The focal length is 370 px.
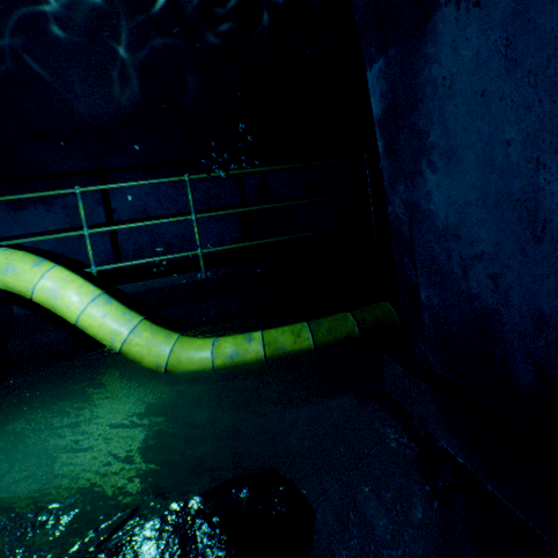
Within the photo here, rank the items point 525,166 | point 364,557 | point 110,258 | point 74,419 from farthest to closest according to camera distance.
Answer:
point 110,258 → point 74,419 → point 364,557 → point 525,166

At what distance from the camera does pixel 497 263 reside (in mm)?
1264

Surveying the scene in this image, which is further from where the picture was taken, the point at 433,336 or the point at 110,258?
the point at 110,258

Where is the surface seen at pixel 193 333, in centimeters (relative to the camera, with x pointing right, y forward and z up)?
(-112, 517, -70)

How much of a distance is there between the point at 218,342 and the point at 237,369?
338mm

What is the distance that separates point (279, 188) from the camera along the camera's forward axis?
635 cm

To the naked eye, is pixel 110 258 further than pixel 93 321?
Yes

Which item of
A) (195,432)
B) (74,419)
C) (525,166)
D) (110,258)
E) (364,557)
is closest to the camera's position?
(525,166)

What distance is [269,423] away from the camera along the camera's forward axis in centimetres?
266

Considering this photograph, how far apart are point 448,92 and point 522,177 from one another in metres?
0.46

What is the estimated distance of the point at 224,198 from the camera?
6.19m

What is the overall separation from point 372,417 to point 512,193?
1410 millimetres

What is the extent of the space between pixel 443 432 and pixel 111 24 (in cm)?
588

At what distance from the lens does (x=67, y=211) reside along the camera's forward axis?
18.9ft

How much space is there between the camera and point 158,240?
20.0 ft

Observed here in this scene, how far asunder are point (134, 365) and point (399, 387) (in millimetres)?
3739

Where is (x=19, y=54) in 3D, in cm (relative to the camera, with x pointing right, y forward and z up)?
(-338, 484, 295)

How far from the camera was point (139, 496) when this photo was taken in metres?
2.18

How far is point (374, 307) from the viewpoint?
4058 mm

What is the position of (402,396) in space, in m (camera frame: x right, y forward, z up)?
(0.67, 2.02, -0.62)

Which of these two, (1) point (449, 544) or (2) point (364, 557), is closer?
(1) point (449, 544)

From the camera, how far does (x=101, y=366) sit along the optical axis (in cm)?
481

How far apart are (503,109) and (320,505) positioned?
1.83 meters
